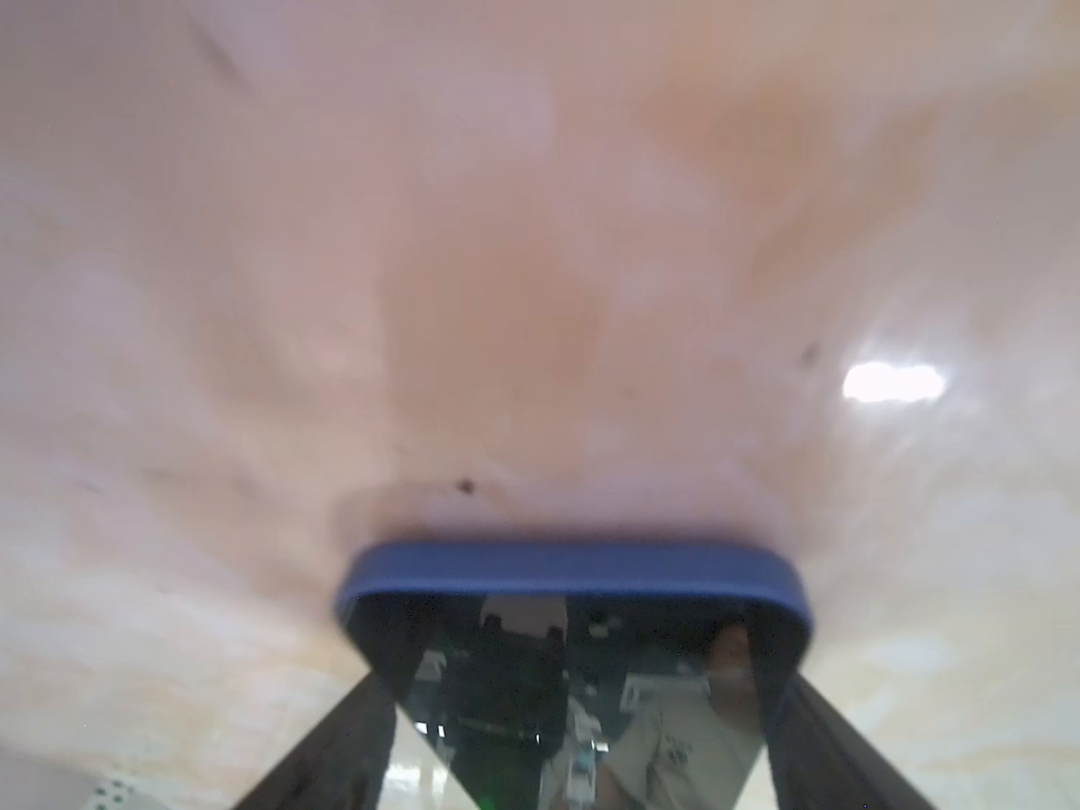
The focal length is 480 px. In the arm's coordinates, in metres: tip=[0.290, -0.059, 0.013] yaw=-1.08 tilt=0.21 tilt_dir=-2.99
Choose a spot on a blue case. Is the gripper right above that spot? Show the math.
Blue case: pixel (580, 574)
Spot straight below the gripper: (574, 702)
Error right in the picture ≈ 0.000 m
Error up in the picture ≈ 0.041 m
Picture right, in the arm's axes = (cos(yaw), sin(yaw)) = (cos(-1.08), sin(-1.08)) = (0.471, -0.882)
Picture up, in the arm's axes = (-sin(yaw), cos(yaw)) = (0.882, 0.471)
Move = error right · picture right + error up · picture up = 0.000 · (0.471, -0.882) + 0.041 · (0.882, 0.471) = (0.036, 0.019) m
Target = tip + move = (0.290, -0.059) + (0.036, 0.019) = (0.326, -0.040) m
Length of the move = √(0.036² + 0.019²) = 0.041 m
Lined up (within 0.02 m)? 0.041 ≥ 0.02, so no
